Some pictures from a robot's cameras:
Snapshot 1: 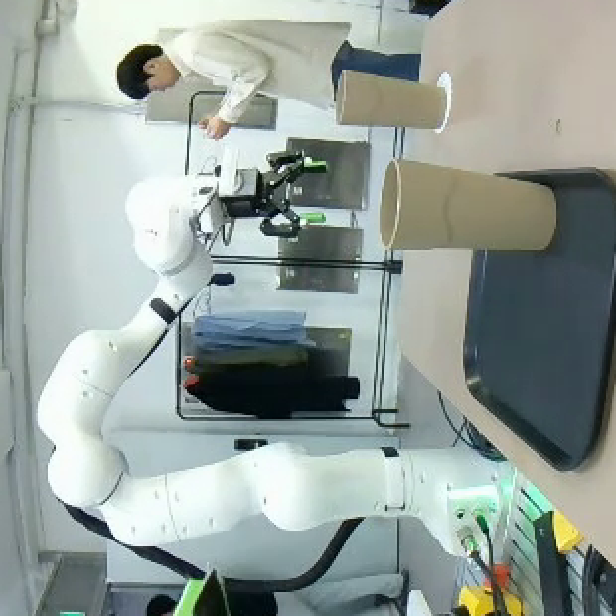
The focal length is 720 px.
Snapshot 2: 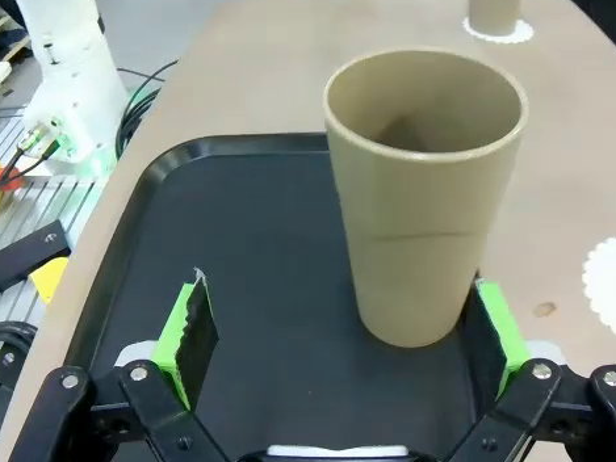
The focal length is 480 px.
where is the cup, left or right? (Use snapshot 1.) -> Right.
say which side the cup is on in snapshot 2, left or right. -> Right.
